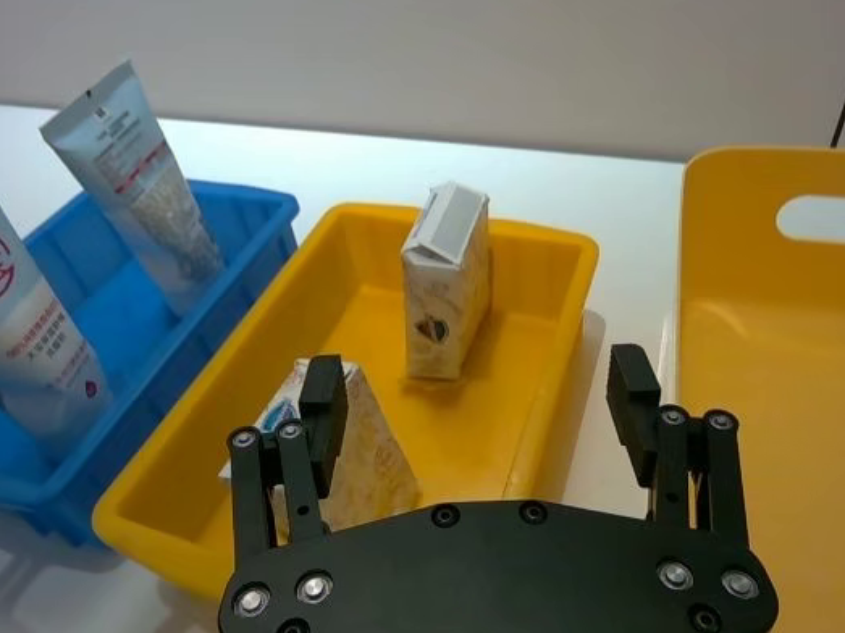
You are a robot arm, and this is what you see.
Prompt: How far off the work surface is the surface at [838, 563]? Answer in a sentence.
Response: Measured up from the work surface, the surface at [838, 563] is at 0.0cm.

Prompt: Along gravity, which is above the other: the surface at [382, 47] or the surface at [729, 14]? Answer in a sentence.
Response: The one that's higher is the surface at [729, 14].

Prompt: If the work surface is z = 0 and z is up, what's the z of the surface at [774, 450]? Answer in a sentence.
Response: The surface at [774, 450] is 0.0cm above the work surface.

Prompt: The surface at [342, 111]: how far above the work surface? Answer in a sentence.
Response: Measured up from the work surface, the surface at [342, 111] is at 1.8cm.

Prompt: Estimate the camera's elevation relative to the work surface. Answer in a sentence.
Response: The camera is 31.7cm above the work surface.

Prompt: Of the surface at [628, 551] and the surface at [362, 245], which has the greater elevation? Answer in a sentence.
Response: Of the surface at [628, 551] and the surface at [362, 245], the surface at [628, 551] is higher.

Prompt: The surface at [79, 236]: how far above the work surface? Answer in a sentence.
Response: Relative to the work surface, the height of the surface at [79, 236] is 4.5cm.

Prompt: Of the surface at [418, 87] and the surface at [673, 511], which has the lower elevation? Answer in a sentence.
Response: Of the surface at [418, 87] and the surface at [673, 511], the surface at [418, 87] is lower.

